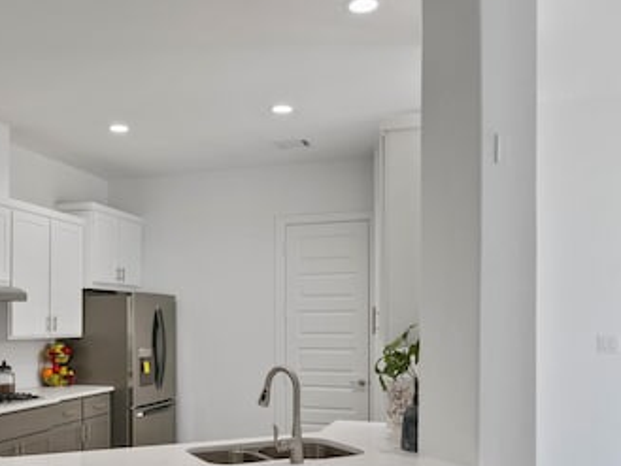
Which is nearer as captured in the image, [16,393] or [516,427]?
[516,427]

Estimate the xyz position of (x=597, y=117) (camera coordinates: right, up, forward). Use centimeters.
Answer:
(174, 69, 437)

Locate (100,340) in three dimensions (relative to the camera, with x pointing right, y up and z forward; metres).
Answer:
(-1.67, -0.86, 5.04)

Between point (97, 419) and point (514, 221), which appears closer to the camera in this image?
point (514, 221)

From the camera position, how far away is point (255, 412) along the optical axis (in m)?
5.62

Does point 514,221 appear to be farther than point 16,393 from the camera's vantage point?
No

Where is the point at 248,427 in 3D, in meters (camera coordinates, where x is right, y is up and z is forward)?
(-0.55, -1.70, 5.62)

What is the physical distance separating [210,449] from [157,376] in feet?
9.81

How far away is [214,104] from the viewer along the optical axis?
414 cm

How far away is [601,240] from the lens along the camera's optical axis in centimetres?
428

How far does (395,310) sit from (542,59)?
1.51m

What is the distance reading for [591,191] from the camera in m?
4.33

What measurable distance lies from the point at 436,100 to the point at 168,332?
371 centimetres

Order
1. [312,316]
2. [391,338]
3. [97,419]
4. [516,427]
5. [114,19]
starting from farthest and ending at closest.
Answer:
1. [312,316]
2. [97,419]
3. [391,338]
4. [114,19]
5. [516,427]

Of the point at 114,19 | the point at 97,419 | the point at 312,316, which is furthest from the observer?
the point at 312,316

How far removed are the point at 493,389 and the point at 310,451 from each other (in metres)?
0.84

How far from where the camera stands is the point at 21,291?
163 inches

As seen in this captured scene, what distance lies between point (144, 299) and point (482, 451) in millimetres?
3541

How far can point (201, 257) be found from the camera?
5901mm

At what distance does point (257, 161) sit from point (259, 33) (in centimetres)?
256

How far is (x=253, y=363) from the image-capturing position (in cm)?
568

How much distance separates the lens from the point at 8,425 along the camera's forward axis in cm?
367

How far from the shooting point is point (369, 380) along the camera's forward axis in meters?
5.28
